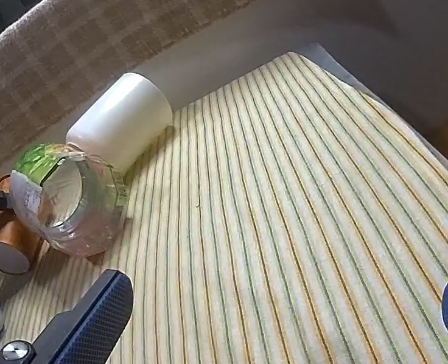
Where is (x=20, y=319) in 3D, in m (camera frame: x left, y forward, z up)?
(0.185, 0.282, -0.122)

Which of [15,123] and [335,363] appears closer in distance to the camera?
[335,363]

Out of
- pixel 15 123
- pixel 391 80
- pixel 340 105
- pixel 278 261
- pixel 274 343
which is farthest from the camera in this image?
pixel 391 80

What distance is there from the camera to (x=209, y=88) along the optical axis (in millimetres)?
446

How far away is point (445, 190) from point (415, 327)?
77 mm

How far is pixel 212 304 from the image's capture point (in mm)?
201

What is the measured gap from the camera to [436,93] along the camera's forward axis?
1.655 feet

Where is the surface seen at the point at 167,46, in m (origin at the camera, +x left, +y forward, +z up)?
(0.069, 0.411, 0.155)

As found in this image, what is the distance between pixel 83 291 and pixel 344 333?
0.199 m

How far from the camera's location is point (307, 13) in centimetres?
41.2

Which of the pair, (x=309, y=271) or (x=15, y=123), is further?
(x=15, y=123)

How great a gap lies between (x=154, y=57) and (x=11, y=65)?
18.1cm

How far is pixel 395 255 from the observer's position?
16.5 centimetres

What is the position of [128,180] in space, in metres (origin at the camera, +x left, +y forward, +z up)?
(0.094, 0.359, 0.001)

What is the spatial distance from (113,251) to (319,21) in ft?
1.151

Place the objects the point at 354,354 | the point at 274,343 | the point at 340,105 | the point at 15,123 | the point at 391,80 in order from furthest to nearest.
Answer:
the point at 391,80, the point at 15,123, the point at 340,105, the point at 274,343, the point at 354,354

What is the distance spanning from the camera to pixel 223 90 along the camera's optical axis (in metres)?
0.406

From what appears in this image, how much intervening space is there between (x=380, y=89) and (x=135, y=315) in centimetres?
43.9

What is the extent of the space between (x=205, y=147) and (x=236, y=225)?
0.110m

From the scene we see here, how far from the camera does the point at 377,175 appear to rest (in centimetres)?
20.8

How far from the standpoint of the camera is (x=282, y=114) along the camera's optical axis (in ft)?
1.012

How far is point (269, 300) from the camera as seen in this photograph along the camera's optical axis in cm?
18.5

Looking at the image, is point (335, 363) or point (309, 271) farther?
point (309, 271)
